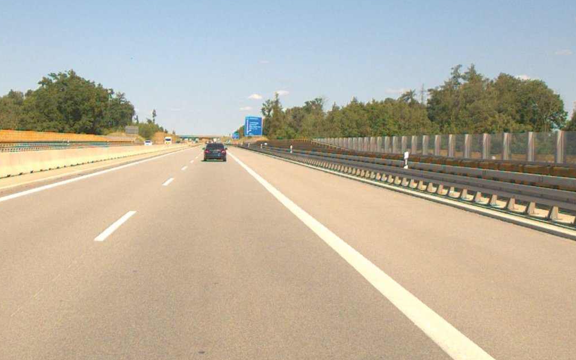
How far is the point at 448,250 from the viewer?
1331 centimetres

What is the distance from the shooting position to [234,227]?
16336 mm

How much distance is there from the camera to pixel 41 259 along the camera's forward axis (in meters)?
11.7

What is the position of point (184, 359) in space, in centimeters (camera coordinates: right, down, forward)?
(-73, 121, 652)

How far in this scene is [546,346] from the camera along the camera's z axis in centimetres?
715

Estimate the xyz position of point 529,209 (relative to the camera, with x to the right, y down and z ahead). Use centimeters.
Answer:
(515, 59, 1998)

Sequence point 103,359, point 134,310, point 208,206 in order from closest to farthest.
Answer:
point 103,359, point 134,310, point 208,206

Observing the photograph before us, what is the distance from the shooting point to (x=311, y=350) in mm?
6911

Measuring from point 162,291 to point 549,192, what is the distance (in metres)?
11.1

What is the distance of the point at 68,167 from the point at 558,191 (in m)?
29.4

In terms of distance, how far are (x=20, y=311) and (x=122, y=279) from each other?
2021 mm

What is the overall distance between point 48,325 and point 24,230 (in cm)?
800

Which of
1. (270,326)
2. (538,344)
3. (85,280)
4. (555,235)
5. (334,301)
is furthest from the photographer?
(555,235)

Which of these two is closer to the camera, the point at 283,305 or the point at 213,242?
the point at 283,305

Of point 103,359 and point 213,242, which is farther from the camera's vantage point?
point 213,242

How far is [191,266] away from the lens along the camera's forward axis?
1118 cm

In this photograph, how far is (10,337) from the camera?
7061 millimetres

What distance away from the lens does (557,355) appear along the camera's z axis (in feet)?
22.7

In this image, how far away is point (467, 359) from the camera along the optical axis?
669 centimetres

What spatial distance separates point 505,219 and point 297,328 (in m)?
12.2

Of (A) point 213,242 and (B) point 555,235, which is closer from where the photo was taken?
(A) point 213,242

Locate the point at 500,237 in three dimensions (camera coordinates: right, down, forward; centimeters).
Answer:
(345, 88, 1521)

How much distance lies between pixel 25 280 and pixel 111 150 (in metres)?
55.5
